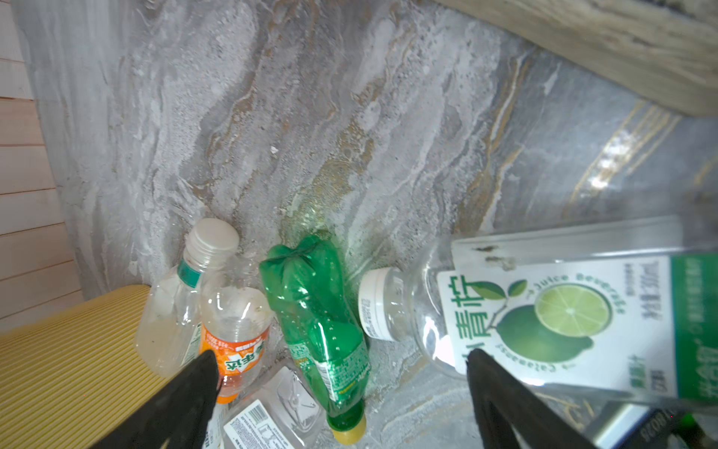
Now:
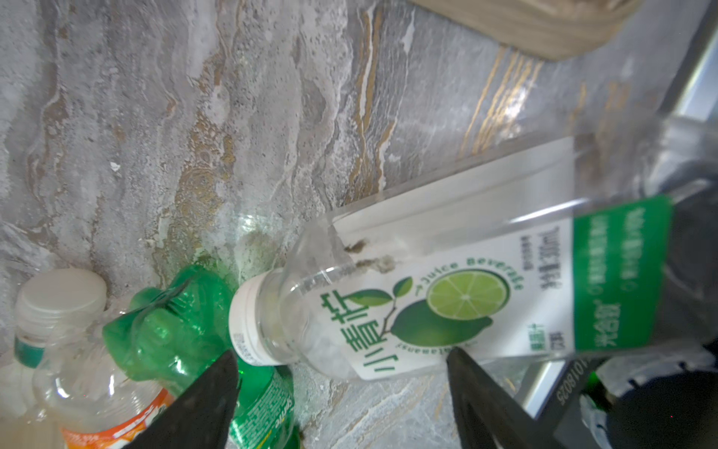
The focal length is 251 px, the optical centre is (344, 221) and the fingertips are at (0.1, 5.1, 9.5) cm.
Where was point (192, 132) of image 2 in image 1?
[342, 133]
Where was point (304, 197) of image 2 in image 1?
[422, 197]
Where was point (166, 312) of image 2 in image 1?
[306, 264]
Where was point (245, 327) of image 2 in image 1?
[374, 295]
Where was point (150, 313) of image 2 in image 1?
[295, 261]
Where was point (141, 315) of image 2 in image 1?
[288, 261]
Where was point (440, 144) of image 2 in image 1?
[561, 173]
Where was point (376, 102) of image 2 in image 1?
[508, 130]
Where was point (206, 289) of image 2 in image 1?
[327, 254]
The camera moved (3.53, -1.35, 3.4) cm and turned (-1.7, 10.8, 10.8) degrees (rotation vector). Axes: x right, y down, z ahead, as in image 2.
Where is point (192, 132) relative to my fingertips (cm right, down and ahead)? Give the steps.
Same point in image 1: (342, 133)
Lens distortion: small
With the camera's turn undone = (342, 133) rotated by (1.7, -10.8, -10.8) degrees = (276, 129)
Parallax in x = 276 - 192 = 84 px
Pixels from centre = 276 - 344 = -68 px
Depth = (focal length × move right - pixels from centre × move ahead) / parallax = (251 × 3.53 - (-68) × 3.4) / 84 = (886.03 - (-231.2)) / 84 = 1117.23 / 84 = 13.3 cm
Right of the camera ≈ -8.1 cm
Down from the camera ≈ -4.4 cm
From the fingertips = (right, down, depth) - fingertips = (-8.1, -4.4, 13.3) - (0.1, 5.1, 9.5) = (-8.2, -9.5, 3.8) cm
Would closing now pinch that exact spot? no
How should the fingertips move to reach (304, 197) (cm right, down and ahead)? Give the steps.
Same point in image 1: (422, 197)
Lens distortion: small
With the camera's turn undone = (422, 197) rotated by (1.7, -10.8, -10.8) degrees = (367, 181)
Parallax in x = 367 - 304 = 63 px
Pixels from centre = 367 - 344 = 23 px
Depth = (focal length × move right - pixels from centre × move ahead) / parallax = (251 × 3.53 - 23 × 3.4) / 63 = (886.03 - 78.2) / 63 = 807.83 / 63 = 12.8 cm
Right of the camera = (x - centre x) × depth / focal length = (304 - 344) × 12.8 / 251 = -2.0 cm
Down from the camera = (y - centre y) × depth / focal length = (197 - 221) × 12.8 / 251 = -1.2 cm
From the fingertips = (right, down, depth) - fingertips = (-2.0, -1.2, 12.8) - (0.1, 5.1, 9.5) = (-2.1, -6.3, 3.3) cm
Would closing now pinch that exact spot? no
